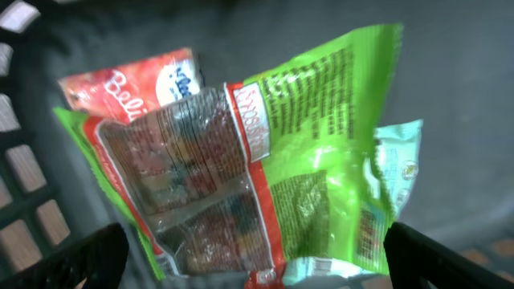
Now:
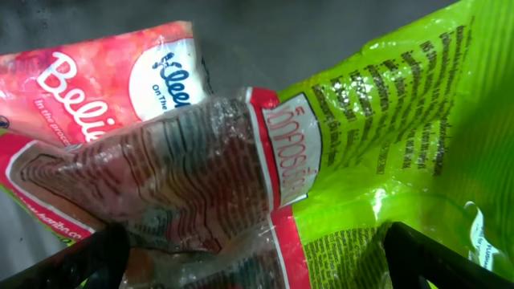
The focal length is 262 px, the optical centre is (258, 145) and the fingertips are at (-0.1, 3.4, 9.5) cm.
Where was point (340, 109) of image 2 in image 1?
[275, 92]
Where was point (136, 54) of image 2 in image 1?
[159, 69]
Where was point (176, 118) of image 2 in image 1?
[185, 101]
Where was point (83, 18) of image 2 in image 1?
[124, 47]
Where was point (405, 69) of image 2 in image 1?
[311, 71]
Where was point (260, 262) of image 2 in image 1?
[242, 200]
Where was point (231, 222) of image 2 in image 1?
[224, 172]
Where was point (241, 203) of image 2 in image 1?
[227, 154]
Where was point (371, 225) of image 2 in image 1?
[311, 172]
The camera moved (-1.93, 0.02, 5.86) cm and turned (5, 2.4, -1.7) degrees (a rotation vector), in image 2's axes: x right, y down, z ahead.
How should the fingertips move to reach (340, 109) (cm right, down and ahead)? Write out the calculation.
Match in image 1: (275, 92)
Lens distortion: small
With the camera's turn undone = (275, 92) rotated by (-5, -2.4, 1.7) degrees = (265, 116)
Disparity in x = 265 - 340 = -75 px
Pixels from centre = 265 - 258 = 7 px
Depth = (focal length · move right - pixels from centre · move ahead) / disparity = (262 · (-1.93) - 7 · 5.86) / (-75) = (-505.66 - 41.02) / (-75) = -546.68 / (-75) = 7.3 cm
Right of the camera = (x - centre x) · depth / focal length = (340 - 258) · 7.3 / 262 = 2.3 cm
Down from the camera = (y - centre y) · depth / focal length = (109 - 145) · 7.3 / 262 = -1.0 cm
Offset = (right, down, depth) - fingertips = (2.3, -1.0, 7.3) - (-0.1, 3.4, 9.5) = (2.4, -4.4, -2.2) cm
Would the fingertips close on that exact spot? no
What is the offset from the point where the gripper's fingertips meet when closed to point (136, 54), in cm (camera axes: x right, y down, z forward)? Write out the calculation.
Match in image 1: (159, 69)
Lens distortion: small
With the camera's turn undone = (159, 69) rotated by (-5, -2.4, 1.7) degrees = (151, 89)
Disparity in y = 89 - 54 = 35 px
Pixels from centre = 89 - 145 = -56 px
Depth = (focal length · move down - pixels from centre · move ahead) / disparity = (262 · 0.02 - (-56) · 5.86) / 35 = (5.24 - (-328.16)) / 35 = 333.4 / 35 = 9.5 cm
Right of the camera = (x - centre x) · depth / focal length = (136 - 258) · 9.5 / 262 = -4.4 cm
Down from the camera = (y - centre y) · depth / focal length = (54 - 145) · 9.5 / 262 = -3.3 cm
Offset = (right, down, depth) - fingertips = (-4.4, -3.3, 9.5) - (-0.1, 3.4, 9.5) = (-4.3, -6.7, 0.0) cm
Would the fingertips close on that exact spot? no
